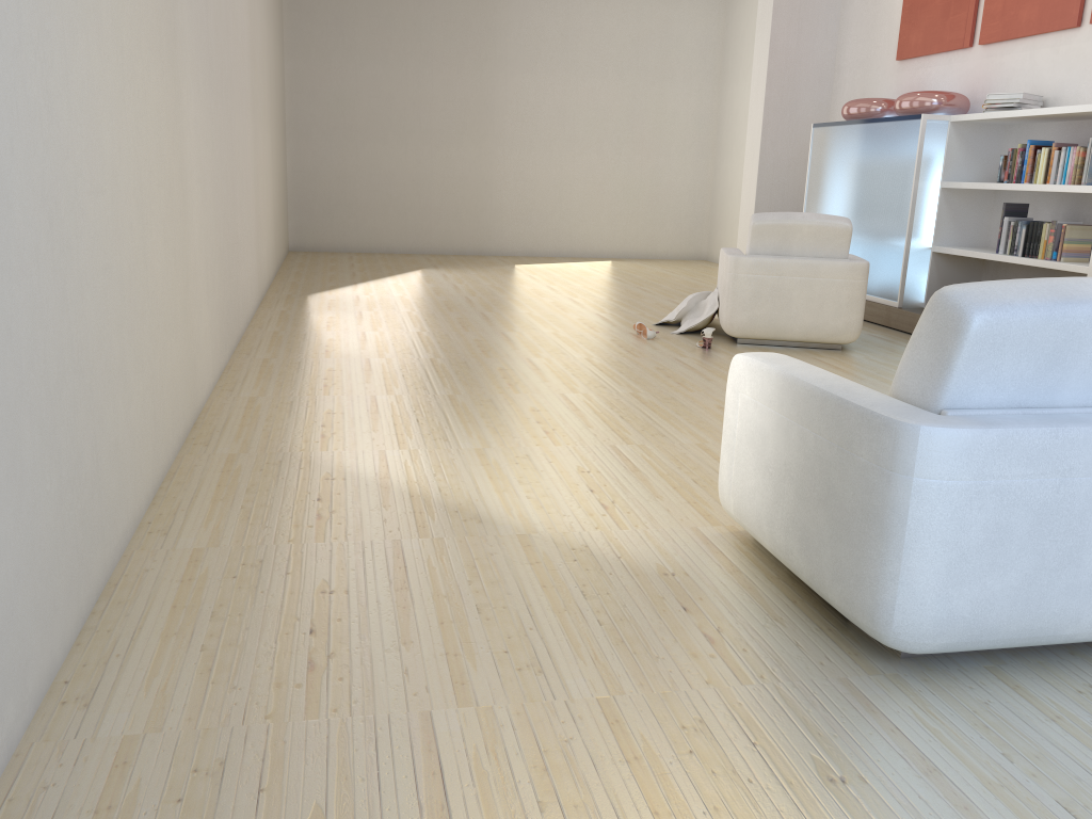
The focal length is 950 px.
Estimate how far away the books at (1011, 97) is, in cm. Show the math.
Opposite edges: (987, 94), (1043, 99)
Actual span ≈ 38.7 cm
Span in the image = √((1043 − 987)² + (99 − 94)²) = 56 px
Distance from the camera = focal length × actual span / span in the image = 950 × 38.7 / 56 = 656.5 cm
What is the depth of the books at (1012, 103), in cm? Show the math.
Opposite edges: (982, 104), (1043, 103)
Actual span ≈ 41.8 cm
Span in the image = √((1043 − 982)² + (104 − 103)²) = 61 px
Distance from the camera = focal length × actual span / span in the image = 950 × 41.8 / 61 = 651.0 cm
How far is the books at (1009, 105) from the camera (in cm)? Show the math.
Opposite edges: (982, 106), (1043, 103)
Actual span ≈ 41.8 cm
Span in the image = √((1043 − 982)² + (106 − 103)²) = 61 px
Distance from the camera = focal length × actual span / span in the image = 950 × 41.8 / 61 = 651.0 cm
